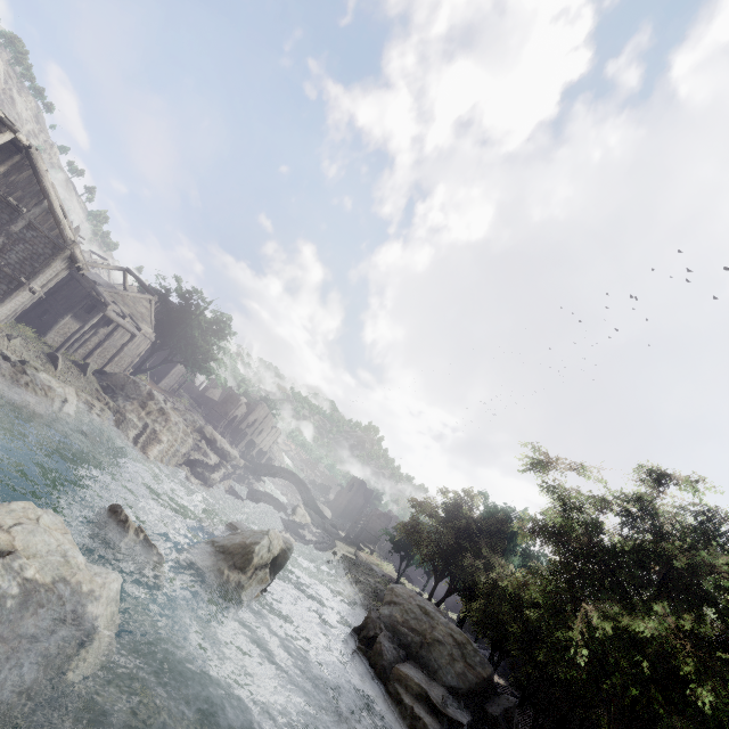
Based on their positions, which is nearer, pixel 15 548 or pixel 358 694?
pixel 15 548

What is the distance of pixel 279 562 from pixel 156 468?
14815mm

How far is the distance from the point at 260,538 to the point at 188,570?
3.12 meters

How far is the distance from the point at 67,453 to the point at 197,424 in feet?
79.2

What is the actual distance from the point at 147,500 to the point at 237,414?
41.9 m

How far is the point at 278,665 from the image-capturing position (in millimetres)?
14203

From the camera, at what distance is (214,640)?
13609 millimetres

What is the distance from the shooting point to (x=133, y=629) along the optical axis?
1111 centimetres

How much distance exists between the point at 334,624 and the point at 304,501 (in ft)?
125

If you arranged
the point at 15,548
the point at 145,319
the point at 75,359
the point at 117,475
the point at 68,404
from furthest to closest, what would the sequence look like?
the point at 145,319
the point at 75,359
the point at 68,404
the point at 117,475
the point at 15,548

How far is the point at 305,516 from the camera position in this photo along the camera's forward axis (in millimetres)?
47812

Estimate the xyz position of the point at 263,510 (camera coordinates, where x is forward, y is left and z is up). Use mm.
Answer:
(42844, 11849, -17204)

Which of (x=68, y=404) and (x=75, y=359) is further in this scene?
(x=75, y=359)

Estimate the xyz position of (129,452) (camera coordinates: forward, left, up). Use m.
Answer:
(26.00, 16.78, -6.30)

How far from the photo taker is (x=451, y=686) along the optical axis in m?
17.2

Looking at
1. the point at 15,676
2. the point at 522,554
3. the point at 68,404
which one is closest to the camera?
the point at 15,676

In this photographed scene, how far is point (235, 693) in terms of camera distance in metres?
11.6

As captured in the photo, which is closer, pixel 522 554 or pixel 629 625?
pixel 629 625

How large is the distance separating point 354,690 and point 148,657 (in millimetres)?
9022

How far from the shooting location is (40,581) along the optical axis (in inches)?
320

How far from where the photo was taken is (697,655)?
26.7 feet

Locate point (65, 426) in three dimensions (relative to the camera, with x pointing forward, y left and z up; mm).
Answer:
(20922, 17162, -3563)

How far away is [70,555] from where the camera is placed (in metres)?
9.46
